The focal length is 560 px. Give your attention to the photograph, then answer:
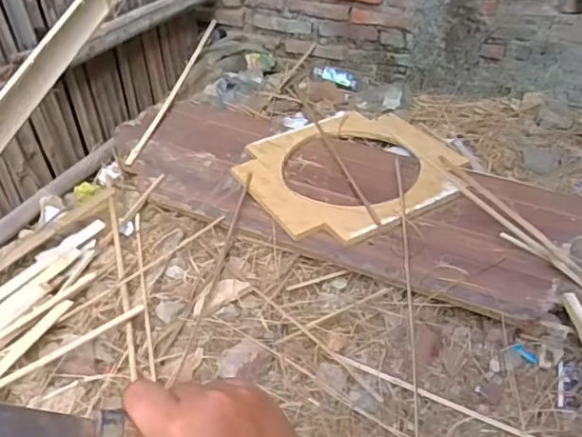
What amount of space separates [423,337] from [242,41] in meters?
1.252

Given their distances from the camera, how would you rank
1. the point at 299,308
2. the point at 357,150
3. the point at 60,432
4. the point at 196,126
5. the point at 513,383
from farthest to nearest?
the point at 196,126 > the point at 357,150 > the point at 299,308 > the point at 513,383 > the point at 60,432

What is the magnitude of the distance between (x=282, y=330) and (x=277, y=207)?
30.3 centimetres

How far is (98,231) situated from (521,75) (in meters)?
1.214

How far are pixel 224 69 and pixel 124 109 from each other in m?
0.349

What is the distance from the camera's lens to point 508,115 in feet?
5.013

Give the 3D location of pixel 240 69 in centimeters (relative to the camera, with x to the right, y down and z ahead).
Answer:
(-16.1, -47.1, 179.6)

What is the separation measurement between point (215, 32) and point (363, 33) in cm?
50.1

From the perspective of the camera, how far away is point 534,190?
1.225m

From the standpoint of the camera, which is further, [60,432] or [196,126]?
[196,126]

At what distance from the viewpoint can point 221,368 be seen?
3.225 feet

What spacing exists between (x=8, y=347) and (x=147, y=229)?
38.3 centimetres

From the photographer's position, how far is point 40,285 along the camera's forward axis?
1113mm

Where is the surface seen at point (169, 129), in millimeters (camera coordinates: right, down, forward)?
(-329, -243, 1547)

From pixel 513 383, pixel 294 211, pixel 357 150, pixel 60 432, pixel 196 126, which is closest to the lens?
pixel 60 432

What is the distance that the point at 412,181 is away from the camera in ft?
4.189

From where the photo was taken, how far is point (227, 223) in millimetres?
1261

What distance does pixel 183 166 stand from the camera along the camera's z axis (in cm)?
142.5

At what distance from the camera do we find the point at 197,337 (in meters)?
1.050

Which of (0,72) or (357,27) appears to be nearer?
(0,72)

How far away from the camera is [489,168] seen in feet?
4.414

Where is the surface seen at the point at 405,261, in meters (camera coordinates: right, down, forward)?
(0.224, 0.084, 1.098)

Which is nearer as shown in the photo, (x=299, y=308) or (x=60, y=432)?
(x=60, y=432)
